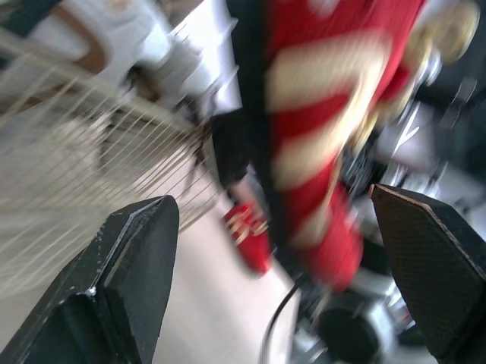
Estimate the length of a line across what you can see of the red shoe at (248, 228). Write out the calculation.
Real size ≈ 14.9 cm
Opposite edges: (237, 205), (268, 269)
Apparent size = sqrt((268 - 237)^2 + (269 - 205)^2) = 71 px
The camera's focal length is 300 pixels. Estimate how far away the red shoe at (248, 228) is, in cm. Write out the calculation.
Distance = focal length * real size / apparent size = 300 * 14.9 / 71 = 63.0 cm
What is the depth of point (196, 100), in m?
0.248
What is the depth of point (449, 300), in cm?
6.4
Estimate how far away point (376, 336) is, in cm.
25.9
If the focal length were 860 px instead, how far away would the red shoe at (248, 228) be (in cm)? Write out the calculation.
Distance = focal length * real size / apparent size = 860 * 14.9 / 71 = 180.5 cm
